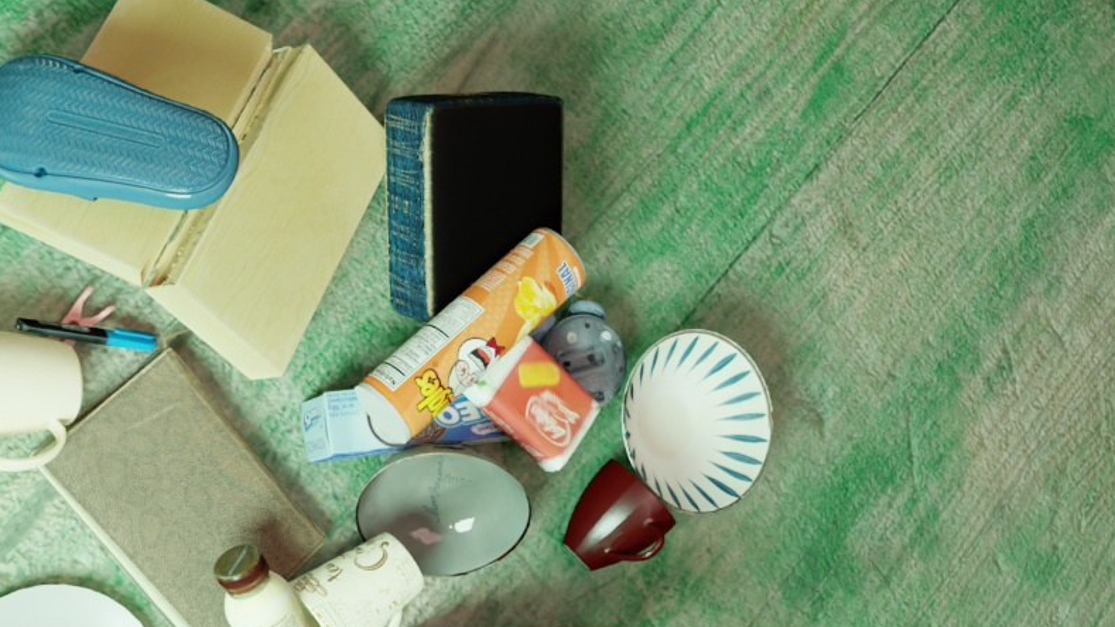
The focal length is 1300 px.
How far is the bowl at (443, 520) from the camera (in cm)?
112.6
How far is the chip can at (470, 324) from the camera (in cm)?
108.1
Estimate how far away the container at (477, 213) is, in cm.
112.7
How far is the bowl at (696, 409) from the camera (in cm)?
125.8
